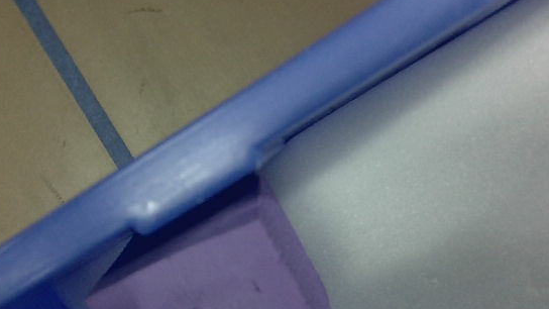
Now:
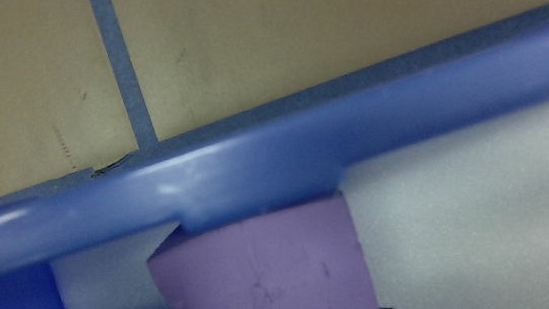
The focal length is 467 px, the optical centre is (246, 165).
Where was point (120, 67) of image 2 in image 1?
[90, 109]
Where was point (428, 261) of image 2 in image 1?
[409, 218]
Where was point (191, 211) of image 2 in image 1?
[139, 217]
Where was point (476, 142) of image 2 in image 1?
[425, 98]
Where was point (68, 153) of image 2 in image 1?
[61, 200]
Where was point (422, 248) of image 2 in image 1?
[401, 208]
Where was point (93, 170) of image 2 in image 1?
hidden
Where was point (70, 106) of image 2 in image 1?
[53, 156]
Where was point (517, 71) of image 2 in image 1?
[382, 29]
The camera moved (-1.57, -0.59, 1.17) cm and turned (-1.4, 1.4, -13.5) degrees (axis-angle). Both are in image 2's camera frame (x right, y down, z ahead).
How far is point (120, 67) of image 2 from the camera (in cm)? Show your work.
In image 1: (90, 109)
Lens distortion: small
With the camera's turn undone = (90, 109) rotated by (1.4, -1.4, 13.5) degrees = (96, 60)
Parallax in x = 96 - 120 = -24 px
Pixels from centre = 96 - 246 = -150 px
Depth = (focal length · move right - pixels from centre · move ahead) / parallax = (467 · (-1.57) - (-150) · 1.17) / (-24) = (-733.19 - (-175.5)) / (-24) = -557.69 / (-24) = 23.2 cm
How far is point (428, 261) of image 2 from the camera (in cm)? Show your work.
In image 1: (409, 218)
Lens distortion: small
With the camera's turn undone = (409, 218) rotated by (1.4, -1.4, 13.5) degrees = (381, 241)
Parallax in x = 381 - 428 = -47 px
Pixels from centre = 381 - 246 = 135 px
Depth = (focal length · move right - pixels from centre · move ahead) / parallax = (467 · (-1.57) - 135 · 1.17) / (-47) = (-733.19 - 157.95) / (-47) = -891.14 / (-47) = 19.0 cm
